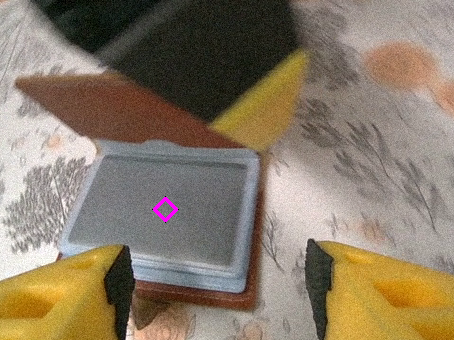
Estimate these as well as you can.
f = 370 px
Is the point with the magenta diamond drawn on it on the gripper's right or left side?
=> Left.
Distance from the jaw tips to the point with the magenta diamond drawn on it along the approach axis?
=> 83 millimetres.
